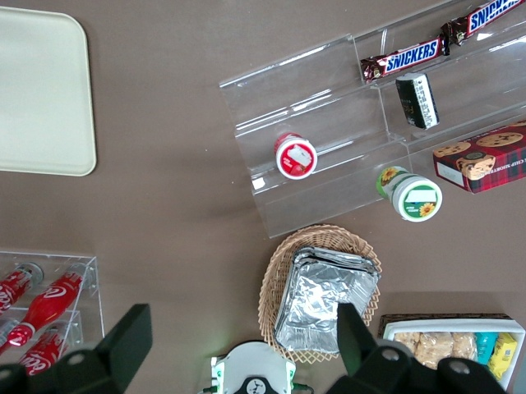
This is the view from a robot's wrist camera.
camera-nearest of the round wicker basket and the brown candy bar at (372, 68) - the brown candy bar
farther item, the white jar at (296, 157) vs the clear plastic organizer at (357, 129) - the clear plastic organizer
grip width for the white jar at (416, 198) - 4.9 cm
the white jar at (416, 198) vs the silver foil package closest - the white jar
